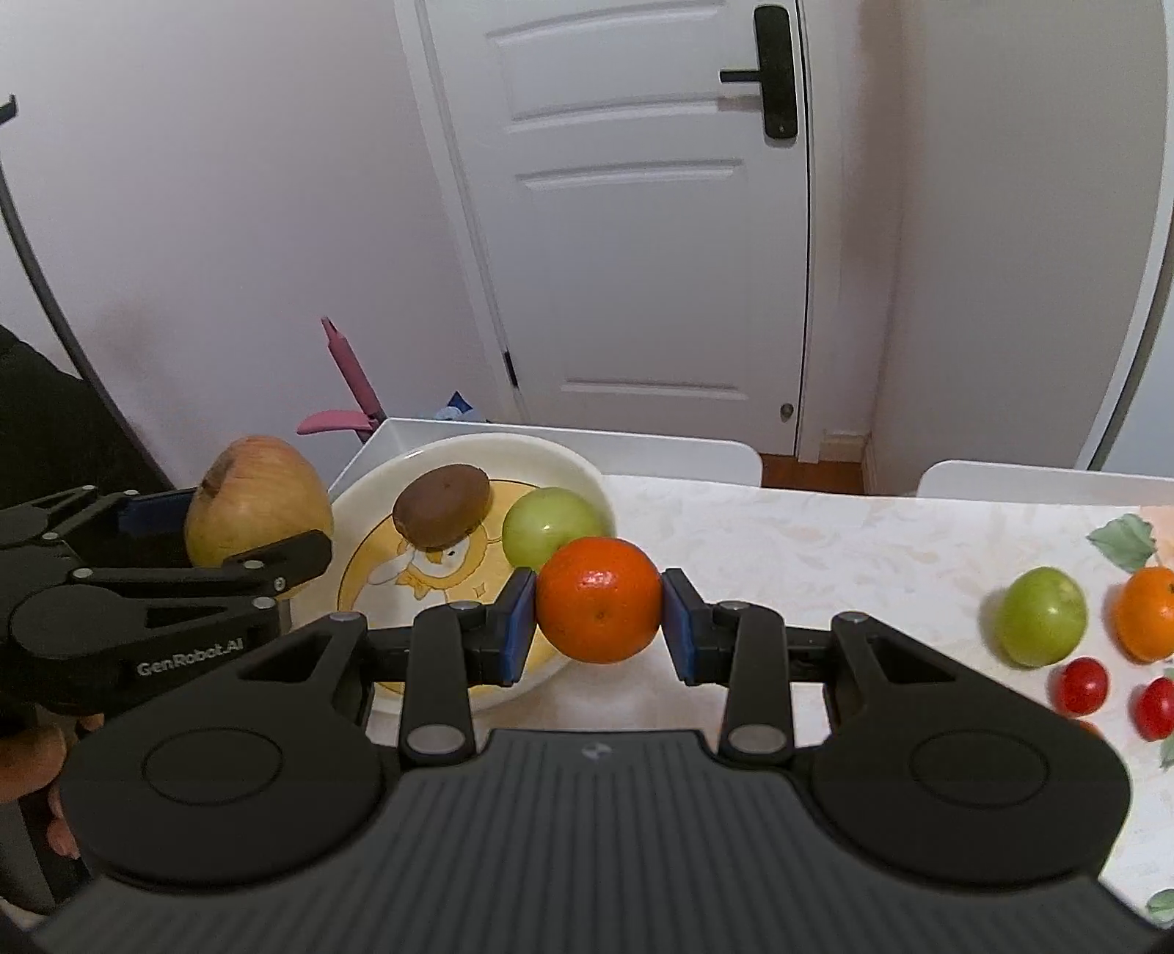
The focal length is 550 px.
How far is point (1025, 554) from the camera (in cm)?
25.8
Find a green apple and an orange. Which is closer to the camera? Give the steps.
Green apple: pixel (548, 518), depth ≈ 27.6 cm
Orange: pixel (596, 604), depth ≈ 12.2 cm
Comparison: 12.2 < 27.6
Closer to the camera: orange
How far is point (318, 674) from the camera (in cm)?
6.7
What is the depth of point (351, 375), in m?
0.51
